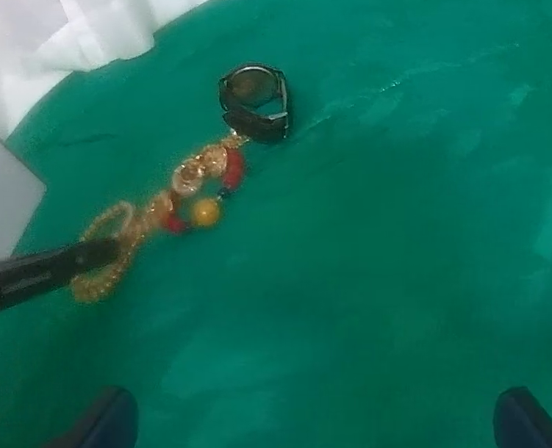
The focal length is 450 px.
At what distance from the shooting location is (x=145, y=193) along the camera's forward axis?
0.354 m

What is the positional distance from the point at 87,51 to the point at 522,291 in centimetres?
67.3

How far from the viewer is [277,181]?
0.936 ft

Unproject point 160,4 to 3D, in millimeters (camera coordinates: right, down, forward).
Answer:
(-169, -316, 579)

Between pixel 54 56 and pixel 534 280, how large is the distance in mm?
726

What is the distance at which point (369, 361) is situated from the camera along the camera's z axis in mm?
186

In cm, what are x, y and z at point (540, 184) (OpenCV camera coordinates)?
(12.9, -2.1, 19.5)

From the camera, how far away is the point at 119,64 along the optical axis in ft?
1.943

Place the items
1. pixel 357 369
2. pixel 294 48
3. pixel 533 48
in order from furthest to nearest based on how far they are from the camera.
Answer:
1. pixel 294 48
2. pixel 533 48
3. pixel 357 369

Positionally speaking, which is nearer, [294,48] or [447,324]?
[447,324]

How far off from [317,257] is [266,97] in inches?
6.14

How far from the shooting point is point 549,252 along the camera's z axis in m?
0.172

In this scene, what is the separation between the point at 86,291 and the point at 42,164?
11.47 inches

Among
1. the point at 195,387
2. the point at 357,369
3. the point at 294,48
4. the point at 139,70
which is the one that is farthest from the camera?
the point at 139,70

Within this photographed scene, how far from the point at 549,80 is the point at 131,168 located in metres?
0.338

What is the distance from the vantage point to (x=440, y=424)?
15.2cm

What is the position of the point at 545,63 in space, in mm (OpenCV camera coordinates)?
(170, -108, 241)

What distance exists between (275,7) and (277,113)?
0.204m

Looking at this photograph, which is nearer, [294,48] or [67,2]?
[294,48]

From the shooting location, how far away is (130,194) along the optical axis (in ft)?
1.197

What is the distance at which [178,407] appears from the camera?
21.8 centimetres

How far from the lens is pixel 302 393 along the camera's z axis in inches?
7.52

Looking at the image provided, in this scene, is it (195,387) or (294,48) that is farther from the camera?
(294,48)
